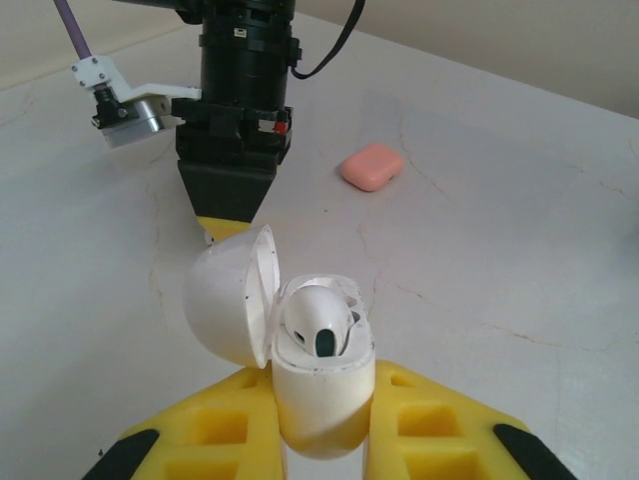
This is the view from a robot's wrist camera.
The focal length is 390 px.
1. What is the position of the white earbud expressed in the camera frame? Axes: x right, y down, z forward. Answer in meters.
(0.000, 0.014, 0.072)
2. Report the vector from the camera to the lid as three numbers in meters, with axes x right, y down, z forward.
(-0.016, 0.008, 0.071)
